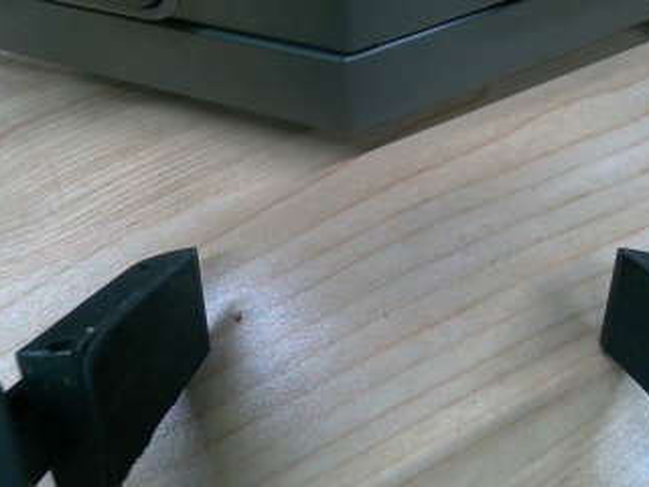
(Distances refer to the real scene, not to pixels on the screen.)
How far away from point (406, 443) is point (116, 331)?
7.0 cm

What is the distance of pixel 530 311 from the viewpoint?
0.13 meters

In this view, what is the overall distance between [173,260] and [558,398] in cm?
10.6

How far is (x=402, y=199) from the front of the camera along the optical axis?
148mm

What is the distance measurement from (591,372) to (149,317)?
12.1 cm

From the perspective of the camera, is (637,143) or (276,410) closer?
(276,410)

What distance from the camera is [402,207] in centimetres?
14.7

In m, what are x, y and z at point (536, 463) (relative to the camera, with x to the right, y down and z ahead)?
(0.052, 0.054, 0.104)

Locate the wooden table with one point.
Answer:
(418, 264)

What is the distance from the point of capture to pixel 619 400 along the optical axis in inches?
4.68

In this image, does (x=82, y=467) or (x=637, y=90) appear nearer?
(x=82, y=467)

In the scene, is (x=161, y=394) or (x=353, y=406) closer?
(x=161, y=394)

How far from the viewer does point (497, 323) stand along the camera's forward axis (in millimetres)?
128

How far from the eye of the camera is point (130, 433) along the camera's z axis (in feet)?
0.23

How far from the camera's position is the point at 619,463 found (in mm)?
107

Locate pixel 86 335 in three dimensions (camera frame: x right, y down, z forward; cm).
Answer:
(-3.3, 1.3, 6.3)

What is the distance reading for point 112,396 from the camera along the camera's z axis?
6.5cm

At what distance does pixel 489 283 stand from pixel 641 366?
0.06 m
